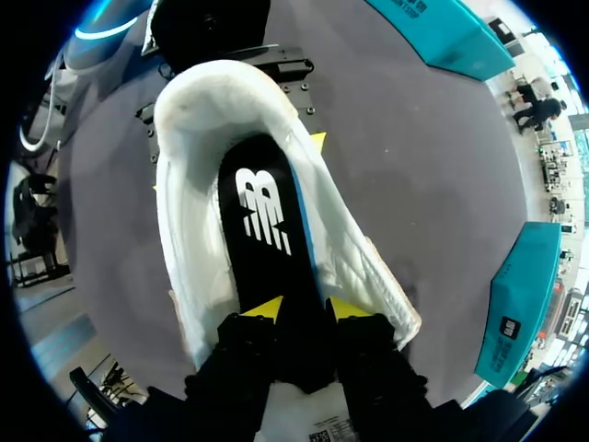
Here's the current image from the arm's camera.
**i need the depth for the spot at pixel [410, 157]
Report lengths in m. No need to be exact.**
Roughly 0.18 metres.

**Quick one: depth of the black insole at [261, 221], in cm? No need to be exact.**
That's 12 centimetres.

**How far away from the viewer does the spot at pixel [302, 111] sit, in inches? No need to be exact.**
Looks like 4 inches.

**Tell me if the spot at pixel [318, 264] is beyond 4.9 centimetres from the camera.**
yes

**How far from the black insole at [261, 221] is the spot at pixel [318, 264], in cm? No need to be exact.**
Somewhere around 4 centimetres.

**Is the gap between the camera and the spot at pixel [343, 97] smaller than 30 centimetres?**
yes

